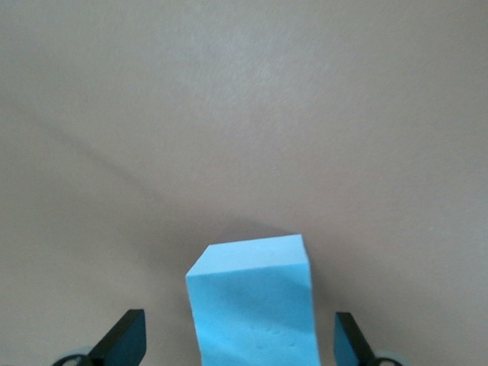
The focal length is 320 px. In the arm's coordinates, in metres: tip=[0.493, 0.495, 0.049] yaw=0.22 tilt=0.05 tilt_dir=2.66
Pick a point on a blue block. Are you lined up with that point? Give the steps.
Blue block: pixel (255, 309)
Where the gripper would land: (242, 318)
Gap right in the picture ≈ 0.007 m
Gap up in the picture ≈ 0.008 m
Picture right, in the arm's axes = (cos(yaw), sin(yaw)) = (cos(0.22), sin(0.22)) = (0.976, 0.218)
Picture up, in the arm's axes = (-sin(yaw), cos(yaw)) = (-0.218, 0.976)
Move = gap right · picture right + gap up · picture up = 0.007 · (0.976, 0.218) + 0.008 · (-0.218, 0.976) = (0.005, 0.009) m
New position = tip + move = (0.493, 0.495) + (0.005, 0.009) = (0.498, 0.504) m
Length of the move = √(0.005² + 0.009²) = 0.010 m
Lined up (within 0.02 m)? 0.010 < 0.02, so yes
